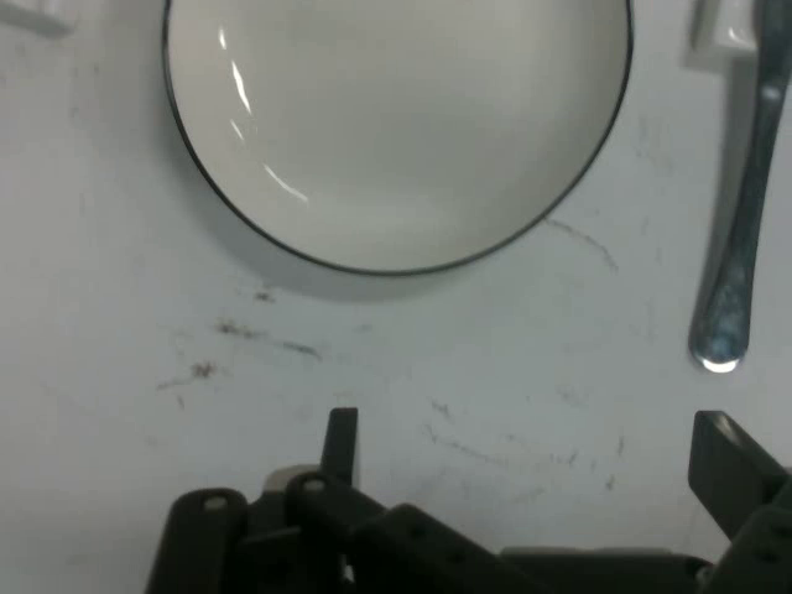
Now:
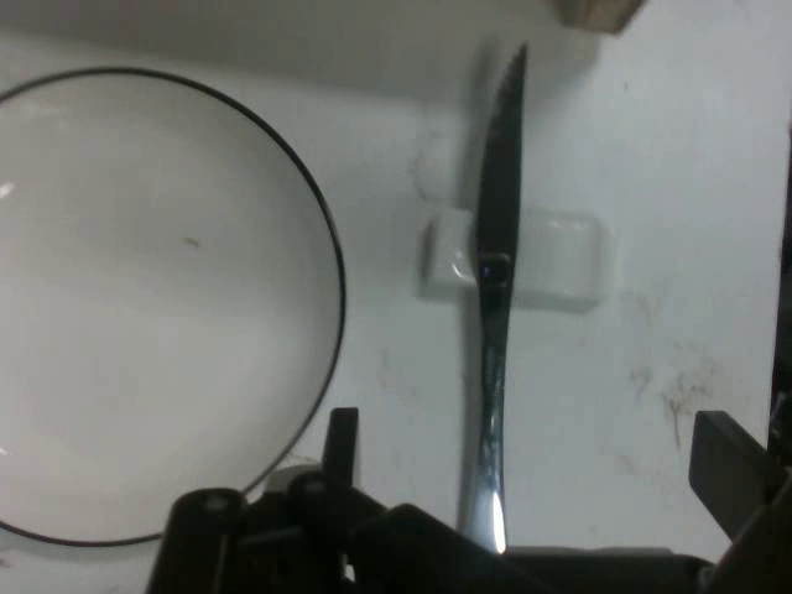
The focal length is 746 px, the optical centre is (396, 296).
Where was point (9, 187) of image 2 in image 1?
out of view
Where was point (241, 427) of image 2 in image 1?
[499, 185]
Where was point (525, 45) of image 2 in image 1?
out of view
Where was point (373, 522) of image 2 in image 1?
on the gripper
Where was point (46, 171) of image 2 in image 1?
out of view
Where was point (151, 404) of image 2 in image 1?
[413, 158]
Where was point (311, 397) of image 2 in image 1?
[575, 156]
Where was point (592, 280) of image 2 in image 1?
out of view
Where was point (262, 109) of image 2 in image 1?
out of view
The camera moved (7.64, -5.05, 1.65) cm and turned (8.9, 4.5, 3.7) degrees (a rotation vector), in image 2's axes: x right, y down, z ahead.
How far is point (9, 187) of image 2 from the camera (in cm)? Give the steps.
In image 1: out of view, so can't triangulate
Depth by eye ≈ 30.1 cm
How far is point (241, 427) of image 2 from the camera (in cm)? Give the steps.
In image 1: (499, 185)
Lens distortion: small
With the camera's turn undone = (499, 185) rotated by (-8.9, -4.5, -3.7) degrees = (435, 298)
Parallax in x = 435 - 241 = 194 px
Pixels from centre = 435 - 396 = 39 px
Depth = (focal length × move right - pixels from centre × move ahead) / parallax = (746 × 7.64 - 39 × 1.65) / 194 = (5699.44 - 64.35) / 194 = 5635.09 / 194 = 29.0 cm
